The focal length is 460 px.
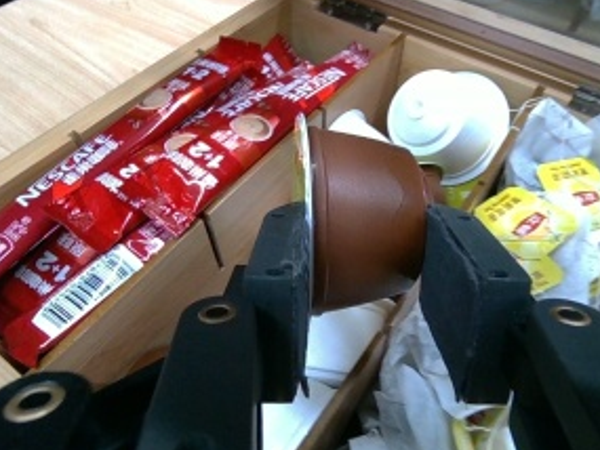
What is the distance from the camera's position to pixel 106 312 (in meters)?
0.14

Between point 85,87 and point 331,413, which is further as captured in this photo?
point 85,87

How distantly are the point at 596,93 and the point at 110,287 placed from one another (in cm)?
20.5

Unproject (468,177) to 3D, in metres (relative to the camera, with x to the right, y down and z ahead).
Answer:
(0.075, -0.021, 0.198)

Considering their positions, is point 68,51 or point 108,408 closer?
point 108,408

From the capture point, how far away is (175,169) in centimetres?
15.9

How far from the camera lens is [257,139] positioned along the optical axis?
173 millimetres

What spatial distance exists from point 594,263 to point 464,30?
0.12 metres

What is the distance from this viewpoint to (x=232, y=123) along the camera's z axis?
0.18m

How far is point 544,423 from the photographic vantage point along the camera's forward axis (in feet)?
0.20

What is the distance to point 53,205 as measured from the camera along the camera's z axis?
0.15 metres

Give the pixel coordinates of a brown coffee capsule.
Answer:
(363, 221)

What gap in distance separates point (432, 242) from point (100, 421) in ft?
0.22

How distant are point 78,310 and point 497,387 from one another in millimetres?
114

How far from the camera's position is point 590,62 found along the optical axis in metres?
0.18

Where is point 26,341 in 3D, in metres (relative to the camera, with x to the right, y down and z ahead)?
(-0.076, 0.032, 0.131)

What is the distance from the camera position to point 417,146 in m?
0.19

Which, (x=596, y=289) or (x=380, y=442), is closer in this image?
(x=380, y=442)
